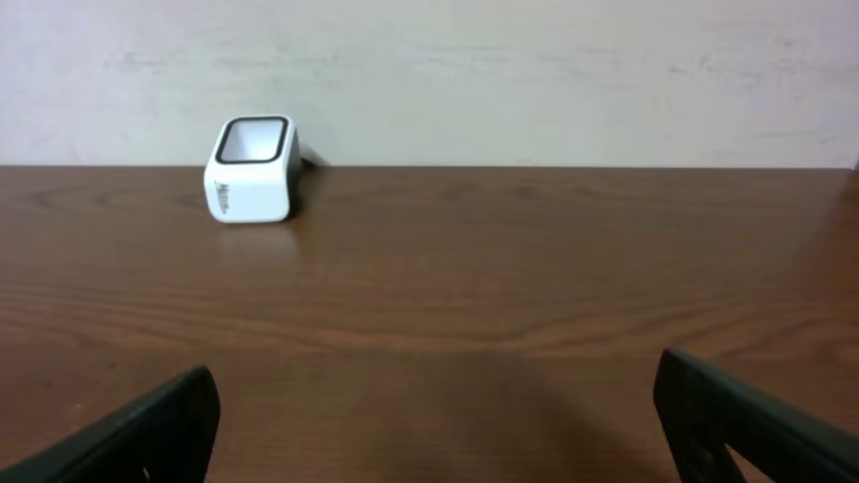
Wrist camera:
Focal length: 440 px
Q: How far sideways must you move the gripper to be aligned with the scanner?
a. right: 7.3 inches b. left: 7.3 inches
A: b. left: 7.3 inches
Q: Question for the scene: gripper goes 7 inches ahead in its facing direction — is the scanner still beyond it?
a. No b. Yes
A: b. Yes
